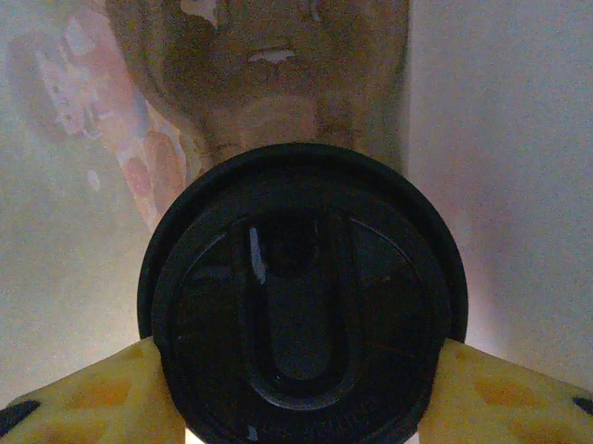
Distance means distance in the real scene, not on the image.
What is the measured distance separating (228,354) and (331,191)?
0.045 metres

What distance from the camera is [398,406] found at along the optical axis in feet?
0.278

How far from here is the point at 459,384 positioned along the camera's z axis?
2.69 inches

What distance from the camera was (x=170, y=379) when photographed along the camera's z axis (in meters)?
0.082

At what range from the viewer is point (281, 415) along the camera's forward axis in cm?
8.6

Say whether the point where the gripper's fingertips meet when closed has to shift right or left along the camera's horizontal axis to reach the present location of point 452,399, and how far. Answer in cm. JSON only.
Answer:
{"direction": "right", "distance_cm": 2.9}

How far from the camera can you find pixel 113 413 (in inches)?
2.37

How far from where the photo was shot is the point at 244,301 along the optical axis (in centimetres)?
8.3

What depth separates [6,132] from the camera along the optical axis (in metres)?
0.162

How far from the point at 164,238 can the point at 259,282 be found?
0.093ft

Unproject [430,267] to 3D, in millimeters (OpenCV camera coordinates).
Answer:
(31, 10, 84)

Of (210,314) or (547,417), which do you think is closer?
(547,417)

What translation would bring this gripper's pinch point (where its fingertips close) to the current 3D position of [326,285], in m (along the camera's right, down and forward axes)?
(0.005, -0.021, -0.010)

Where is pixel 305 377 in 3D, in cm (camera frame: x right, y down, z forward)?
(0.2, 3.6, 8.5)

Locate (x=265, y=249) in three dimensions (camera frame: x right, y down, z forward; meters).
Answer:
(-0.007, 0.005, 0.082)

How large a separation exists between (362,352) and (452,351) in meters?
0.020

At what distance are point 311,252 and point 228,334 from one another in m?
0.027

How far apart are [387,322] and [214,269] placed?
42mm

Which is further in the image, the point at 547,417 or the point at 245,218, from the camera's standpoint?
the point at 245,218

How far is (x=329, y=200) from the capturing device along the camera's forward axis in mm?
80

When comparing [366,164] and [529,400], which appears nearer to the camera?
[529,400]

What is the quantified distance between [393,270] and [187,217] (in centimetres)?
5.2

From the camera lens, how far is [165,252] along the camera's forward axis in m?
0.092

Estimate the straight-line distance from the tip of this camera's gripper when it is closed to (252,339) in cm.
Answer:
1.7
